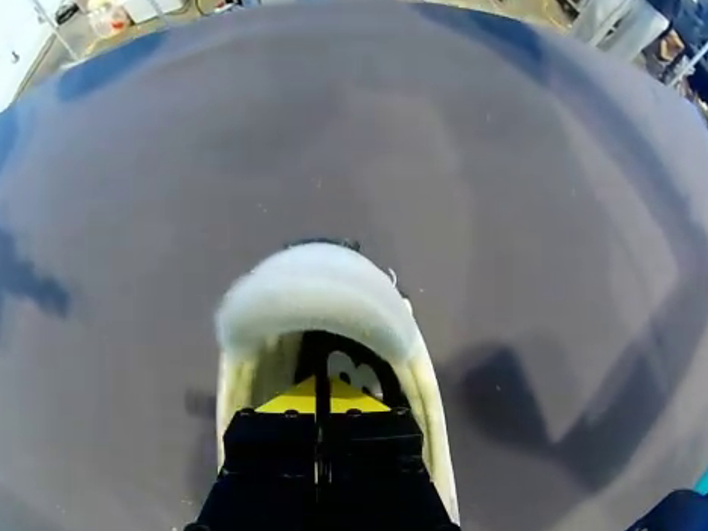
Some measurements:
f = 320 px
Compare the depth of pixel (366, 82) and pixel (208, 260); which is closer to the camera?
Pixel (208, 260).
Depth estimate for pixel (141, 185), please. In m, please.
0.186 m.
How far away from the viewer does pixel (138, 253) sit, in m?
0.176 m.
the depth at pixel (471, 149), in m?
0.206 m.
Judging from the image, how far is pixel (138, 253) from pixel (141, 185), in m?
0.052 m.
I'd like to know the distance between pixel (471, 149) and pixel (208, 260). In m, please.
0.191 m.
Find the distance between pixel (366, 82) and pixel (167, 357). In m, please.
0.236 m.
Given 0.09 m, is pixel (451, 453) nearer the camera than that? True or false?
False.
